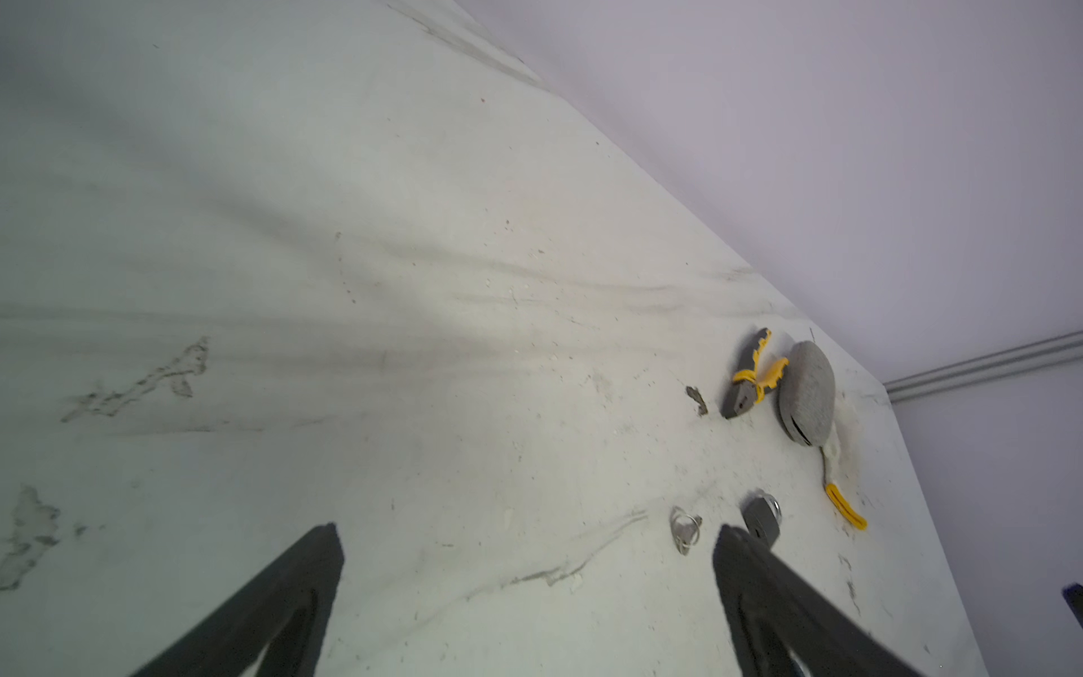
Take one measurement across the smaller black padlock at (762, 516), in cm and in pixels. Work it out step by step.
Actual span ≈ 3.8 cm
Edges: (747, 501), (779, 533)
Span in the image = √((779 - 747)² + (533 - 501)²) = 45 px
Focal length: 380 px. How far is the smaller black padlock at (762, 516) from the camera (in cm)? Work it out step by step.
Depth = focal length × actual span / span in the image = 380 × 3.8 / 45 = 32.1 cm
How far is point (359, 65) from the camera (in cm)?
28.0
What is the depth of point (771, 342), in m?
0.50
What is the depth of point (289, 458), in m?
0.17
